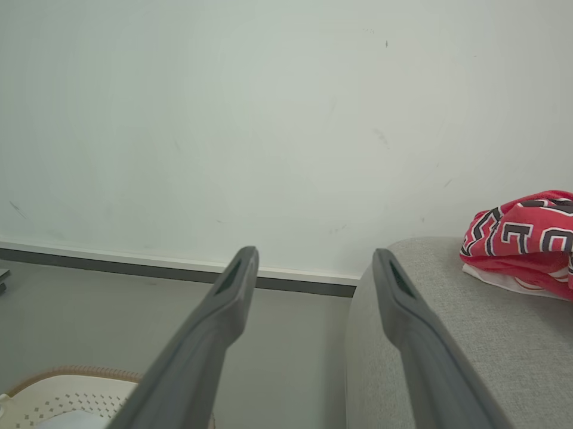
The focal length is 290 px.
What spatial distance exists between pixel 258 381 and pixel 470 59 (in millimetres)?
727

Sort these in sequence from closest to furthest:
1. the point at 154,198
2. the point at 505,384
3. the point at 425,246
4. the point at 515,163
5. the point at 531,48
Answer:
the point at 505,384
the point at 425,246
the point at 531,48
the point at 515,163
the point at 154,198

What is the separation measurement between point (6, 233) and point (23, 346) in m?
0.381

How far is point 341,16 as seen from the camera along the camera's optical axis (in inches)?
20.08

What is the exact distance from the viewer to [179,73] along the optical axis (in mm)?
597

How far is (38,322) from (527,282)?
94.4cm

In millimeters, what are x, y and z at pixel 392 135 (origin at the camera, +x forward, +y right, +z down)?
(577, 211, -159)

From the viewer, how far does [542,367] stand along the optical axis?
199 mm

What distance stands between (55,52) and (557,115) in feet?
3.225

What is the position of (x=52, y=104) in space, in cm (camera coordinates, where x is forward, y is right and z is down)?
(66.5, -49.4, -23.2)

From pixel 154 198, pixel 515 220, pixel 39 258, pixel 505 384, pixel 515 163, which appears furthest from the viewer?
pixel 39 258

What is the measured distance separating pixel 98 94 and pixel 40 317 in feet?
1.733

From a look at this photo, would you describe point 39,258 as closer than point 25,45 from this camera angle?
No

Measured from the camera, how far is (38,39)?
0.611 metres

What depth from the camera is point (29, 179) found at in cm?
75.8

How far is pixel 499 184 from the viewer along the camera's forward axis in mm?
578

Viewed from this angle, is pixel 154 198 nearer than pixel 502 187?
No

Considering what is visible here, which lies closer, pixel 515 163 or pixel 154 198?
pixel 515 163

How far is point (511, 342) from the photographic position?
22.6 cm

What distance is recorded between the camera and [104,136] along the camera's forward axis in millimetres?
680

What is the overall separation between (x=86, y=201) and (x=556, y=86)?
3.430 feet

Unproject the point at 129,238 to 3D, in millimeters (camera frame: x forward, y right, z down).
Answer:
(792, -407, 63)

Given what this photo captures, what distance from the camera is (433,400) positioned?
0.180 ft
